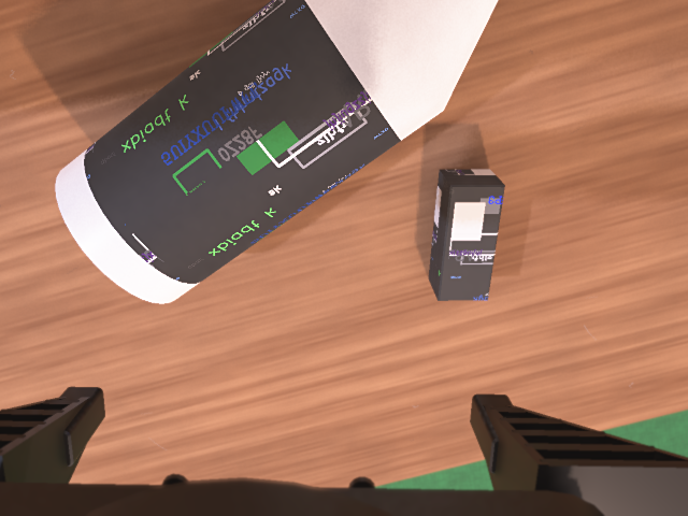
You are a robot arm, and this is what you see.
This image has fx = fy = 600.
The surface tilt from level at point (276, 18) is 58 deg.
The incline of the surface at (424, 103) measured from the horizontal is 40 deg.
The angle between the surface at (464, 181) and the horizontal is 88 deg.
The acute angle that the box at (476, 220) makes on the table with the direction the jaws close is 90 deg.
